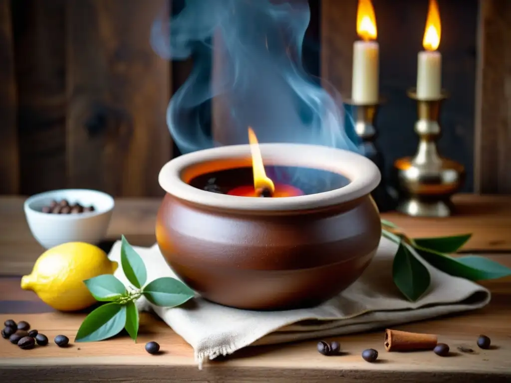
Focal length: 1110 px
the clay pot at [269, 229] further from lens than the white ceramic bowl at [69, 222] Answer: No
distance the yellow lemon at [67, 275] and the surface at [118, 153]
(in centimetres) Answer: Straight line: 52 cm.
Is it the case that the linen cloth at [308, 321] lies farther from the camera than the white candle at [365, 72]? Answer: No
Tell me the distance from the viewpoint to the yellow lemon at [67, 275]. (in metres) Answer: The camera is 1.01 m from the yellow lemon at [67, 275].
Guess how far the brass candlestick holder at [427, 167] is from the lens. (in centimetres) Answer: About 131 cm from the camera.
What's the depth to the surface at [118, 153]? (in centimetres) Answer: That's 151 cm.
